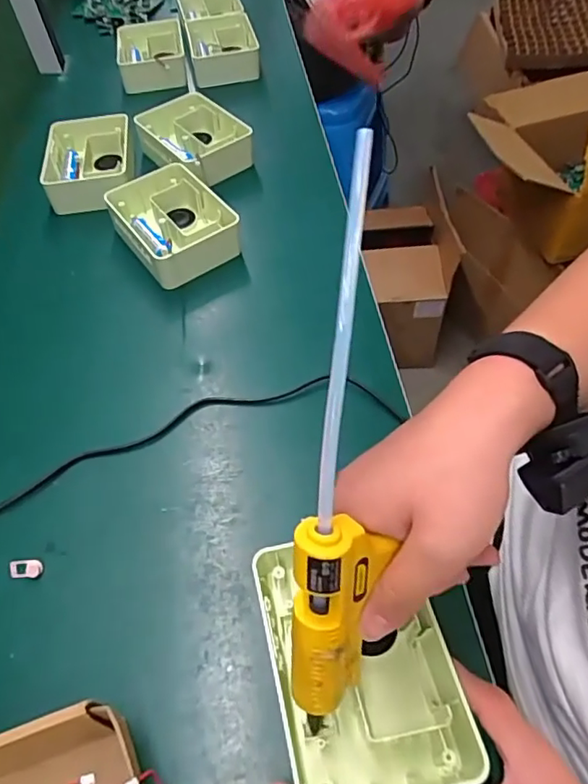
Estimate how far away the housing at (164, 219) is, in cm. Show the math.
Edge pixels: (148, 173), (200, 277)
Physical size ~ 13.4 cm
Size in the image = sqrt((200 - 148)**2 + (277 - 173)**2) = 116 px
Focal length ~ 550 px
Depth = focal length * physical size / size in the image = 550 * 13.4 / 116 = 63.5 cm
